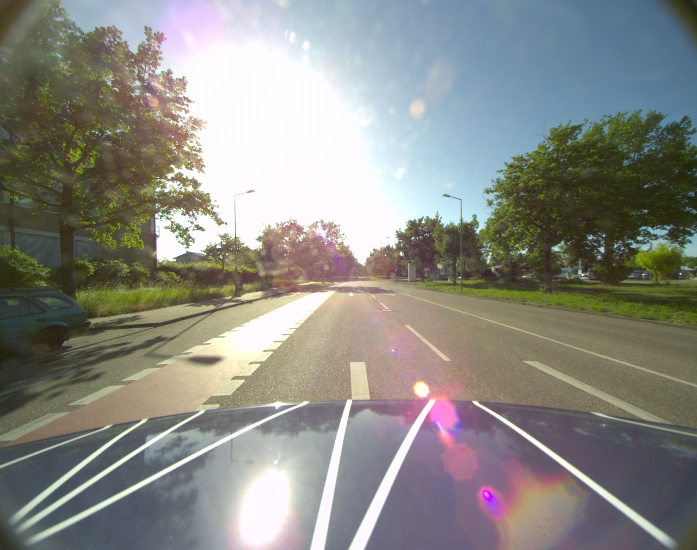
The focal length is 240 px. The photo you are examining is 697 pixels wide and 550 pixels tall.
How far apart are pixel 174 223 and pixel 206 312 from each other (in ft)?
23.3

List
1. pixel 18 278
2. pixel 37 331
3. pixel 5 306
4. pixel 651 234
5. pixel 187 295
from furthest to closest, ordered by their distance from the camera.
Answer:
pixel 651 234, pixel 187 295, pixel 18 278, pixel 37 331, pixel 5 306

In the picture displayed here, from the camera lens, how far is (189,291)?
15.0 m

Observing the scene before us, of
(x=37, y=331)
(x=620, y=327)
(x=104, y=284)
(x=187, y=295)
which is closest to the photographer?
(x=37, y=331)

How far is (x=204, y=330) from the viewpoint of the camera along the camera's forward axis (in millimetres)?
8048

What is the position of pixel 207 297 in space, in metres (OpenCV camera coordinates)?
(-9.62, 1.33, 16.60)

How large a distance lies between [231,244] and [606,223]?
2510 cm

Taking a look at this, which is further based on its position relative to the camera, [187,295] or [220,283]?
[220,283]

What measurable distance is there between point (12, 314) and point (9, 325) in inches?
33.9

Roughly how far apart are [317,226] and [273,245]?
9067 mm

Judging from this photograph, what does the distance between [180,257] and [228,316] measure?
80201 mm

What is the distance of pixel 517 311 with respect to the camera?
38.4 ft

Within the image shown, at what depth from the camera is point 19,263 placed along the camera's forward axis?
1070 centimetres

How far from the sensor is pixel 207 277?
24.7 m

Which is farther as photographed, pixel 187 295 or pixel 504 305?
pixel 187 295

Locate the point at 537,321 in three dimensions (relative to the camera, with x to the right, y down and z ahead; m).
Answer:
(6.84, 1.58, 8.92)

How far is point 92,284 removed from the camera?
56.6 feet

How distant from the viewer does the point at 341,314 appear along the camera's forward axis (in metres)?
10.4

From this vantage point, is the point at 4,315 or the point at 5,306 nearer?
the point at 5,306

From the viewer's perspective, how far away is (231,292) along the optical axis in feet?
66.4

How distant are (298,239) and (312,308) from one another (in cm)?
3884

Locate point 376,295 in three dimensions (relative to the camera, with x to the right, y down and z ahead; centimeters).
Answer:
(214, 141, 1934)

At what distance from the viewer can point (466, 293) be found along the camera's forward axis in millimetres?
19932
